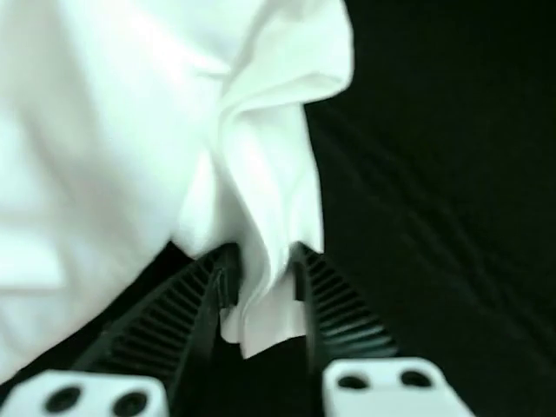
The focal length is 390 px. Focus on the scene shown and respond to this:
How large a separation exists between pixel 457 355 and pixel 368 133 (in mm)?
117

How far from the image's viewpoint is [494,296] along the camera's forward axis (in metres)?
0.19

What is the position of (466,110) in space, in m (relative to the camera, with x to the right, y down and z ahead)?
(0.091, -0.043, 0.183)

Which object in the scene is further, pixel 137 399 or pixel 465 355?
pixel 465 355

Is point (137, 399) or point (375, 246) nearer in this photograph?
point (137, 399)

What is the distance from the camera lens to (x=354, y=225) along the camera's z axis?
19.1cm

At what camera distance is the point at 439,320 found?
0.633 ft

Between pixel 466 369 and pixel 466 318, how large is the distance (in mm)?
26

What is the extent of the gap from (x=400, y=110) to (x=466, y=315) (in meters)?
0.10

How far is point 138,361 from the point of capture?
8.8 centimetres

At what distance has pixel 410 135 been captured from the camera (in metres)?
0.19

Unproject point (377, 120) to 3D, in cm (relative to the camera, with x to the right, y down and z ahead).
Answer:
(5.1, -3.9, 18.5)

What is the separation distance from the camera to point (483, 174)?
0.607 ft

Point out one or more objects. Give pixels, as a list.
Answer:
- white shirt (129, 130)

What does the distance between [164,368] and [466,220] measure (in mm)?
158

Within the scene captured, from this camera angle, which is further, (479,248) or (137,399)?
(479,248)

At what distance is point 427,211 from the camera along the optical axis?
18.7cm

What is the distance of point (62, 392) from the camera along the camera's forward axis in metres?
0.07
